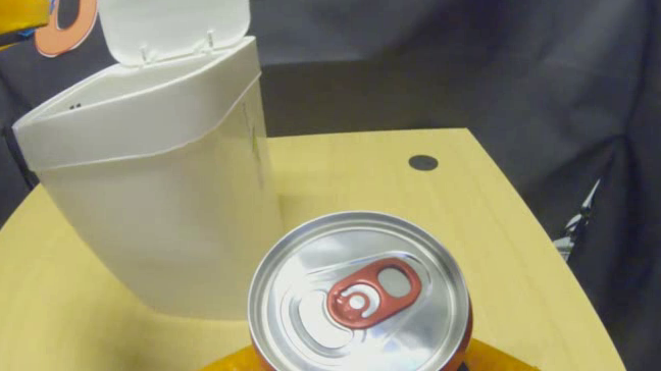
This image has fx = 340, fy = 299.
The real-world distance between the pop can seen at <360, 308> and pixel <273, 147> is approximately 0.615 m.
The range from the camera to the pop can seen at <360, 308> is 0.089 m.
The actual distance between pixel <555, 121> and pixel <191, 86> is close to 0.710 m.
The image puts pixel <191, 86> at a depth of 0.184 m.
In this image, the depth of pixel <266, 168> is roughly 0.380 m.
Pixel <555, 121> sits 0.582 m from the camera.
Relative to the camera, pixel <307, 59> sits at a depth of 0.584 m.
Seen from the camera, of pixel <200, 34> and pixel <273, 147> the further one is pixel <273, 147>.
